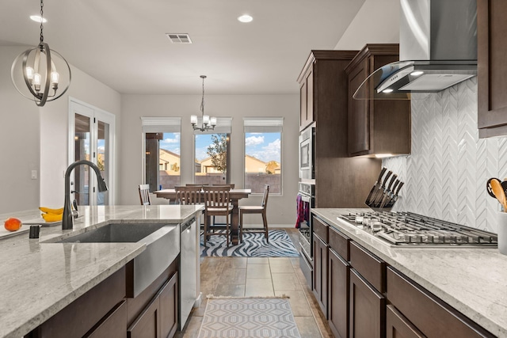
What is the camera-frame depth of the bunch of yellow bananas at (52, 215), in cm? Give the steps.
Opposite edges: (38, 208), (63, 209)
Actual size parallel to the image plane ~ 14.3 cm
Apparent size = sqrt((63 - 38)**2 + (209 - 208)**2) = 25 px
Focal length ~ 330 px
Distance from the camera = focal length * actual size / apparent size = 330 * 14.3 / 25 = 188.8 cm
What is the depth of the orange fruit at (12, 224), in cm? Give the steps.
Opposite edges: (3, 224), (22, 224)
Actual size parallel to the image plane ~ 8.8 cm
Apparent size = 22 - 3 = 19 px
Distance from the camera = focal length * actual size / apparent size = 330 * 8.8 / 19 = 152.8 cm
